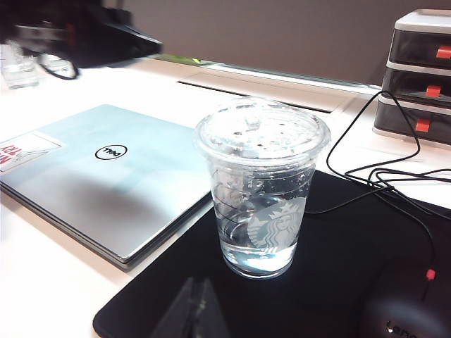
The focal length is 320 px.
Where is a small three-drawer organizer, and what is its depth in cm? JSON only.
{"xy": [417, 77], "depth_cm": 43.0}
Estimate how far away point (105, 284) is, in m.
0.267
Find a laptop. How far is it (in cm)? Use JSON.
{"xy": [116, 176], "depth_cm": 37.1}
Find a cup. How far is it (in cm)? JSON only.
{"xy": [261, 144], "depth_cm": 20.7}
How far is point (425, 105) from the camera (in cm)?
43.3
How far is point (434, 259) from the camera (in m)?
0.273
